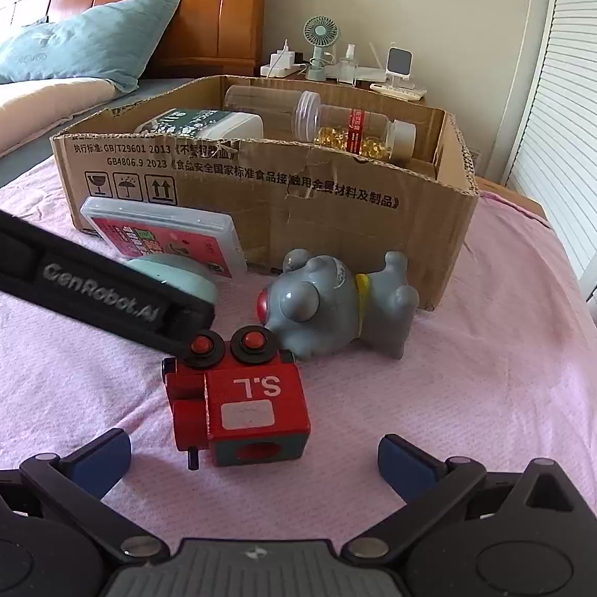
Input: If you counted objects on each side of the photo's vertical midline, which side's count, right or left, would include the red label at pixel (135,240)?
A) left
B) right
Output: A) left
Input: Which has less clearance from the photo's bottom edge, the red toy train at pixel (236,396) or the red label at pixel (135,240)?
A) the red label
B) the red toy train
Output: B) the red toy train
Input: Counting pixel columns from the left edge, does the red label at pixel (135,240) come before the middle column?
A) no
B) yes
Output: B) yes
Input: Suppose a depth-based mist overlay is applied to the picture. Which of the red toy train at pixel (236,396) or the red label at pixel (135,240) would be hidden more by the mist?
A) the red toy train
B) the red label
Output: B) the red label
